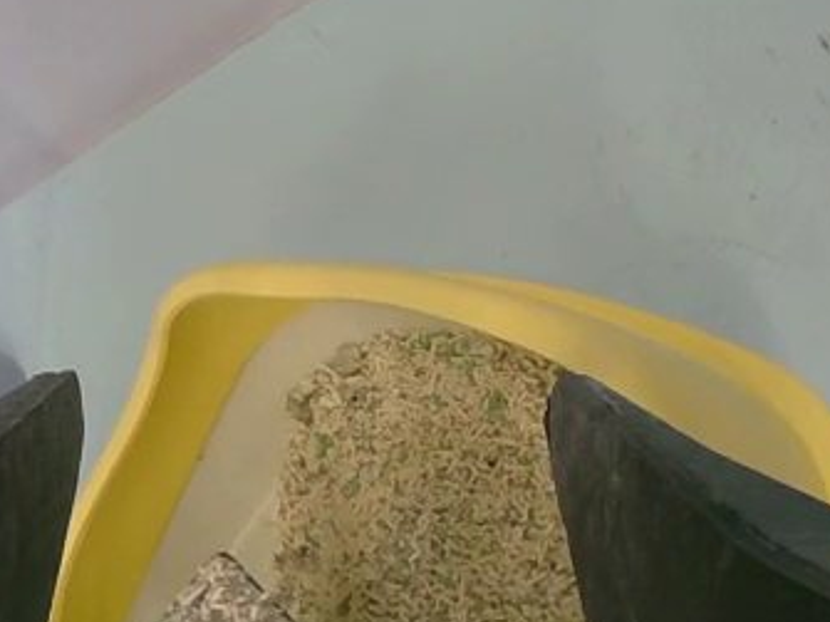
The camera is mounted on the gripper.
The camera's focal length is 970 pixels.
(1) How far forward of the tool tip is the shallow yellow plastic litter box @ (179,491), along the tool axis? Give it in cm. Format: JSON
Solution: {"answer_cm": 12.6}
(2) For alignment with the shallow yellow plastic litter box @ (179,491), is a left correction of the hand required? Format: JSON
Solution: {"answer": true}
